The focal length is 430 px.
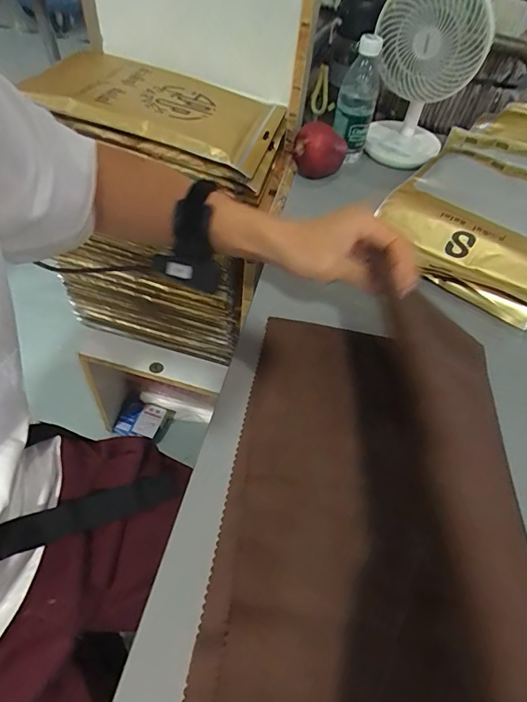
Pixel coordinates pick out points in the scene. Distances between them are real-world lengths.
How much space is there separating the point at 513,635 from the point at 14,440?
17.14 inches

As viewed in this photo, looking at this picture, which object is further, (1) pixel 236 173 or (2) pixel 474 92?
(2) pixel 474 92

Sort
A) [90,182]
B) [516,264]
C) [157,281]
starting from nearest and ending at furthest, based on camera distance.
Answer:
[90,182]
[516,264]
[157,281]

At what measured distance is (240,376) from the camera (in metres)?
0.450

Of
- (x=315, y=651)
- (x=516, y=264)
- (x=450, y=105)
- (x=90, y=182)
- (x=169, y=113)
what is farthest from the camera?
(x=450, y=105)

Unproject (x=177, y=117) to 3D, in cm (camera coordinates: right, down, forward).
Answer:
(-12.4, -33.6, 61.9)

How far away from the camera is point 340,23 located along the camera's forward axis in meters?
0.650

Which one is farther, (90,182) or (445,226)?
(445,226)

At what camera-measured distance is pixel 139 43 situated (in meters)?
0.704

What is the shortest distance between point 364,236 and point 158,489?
0.365m

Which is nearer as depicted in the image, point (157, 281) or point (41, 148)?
point (41, 148)

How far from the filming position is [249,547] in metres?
0.345

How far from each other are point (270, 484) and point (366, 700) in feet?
0.528

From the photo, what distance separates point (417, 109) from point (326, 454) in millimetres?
613

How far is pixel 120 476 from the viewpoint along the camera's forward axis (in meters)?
0.490

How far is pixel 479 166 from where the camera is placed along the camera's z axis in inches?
28.63

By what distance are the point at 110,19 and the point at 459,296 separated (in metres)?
0.698

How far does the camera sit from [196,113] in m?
0.649

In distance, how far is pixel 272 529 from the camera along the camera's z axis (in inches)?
13.98

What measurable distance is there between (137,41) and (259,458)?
70.7 centimetres

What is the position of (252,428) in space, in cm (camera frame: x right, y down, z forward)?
(-1.1, 7.5, 41.4)

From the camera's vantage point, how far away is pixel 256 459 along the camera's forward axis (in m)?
0.395

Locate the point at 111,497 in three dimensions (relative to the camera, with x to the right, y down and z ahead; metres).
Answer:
(-0.165, 0.159, 0.466)
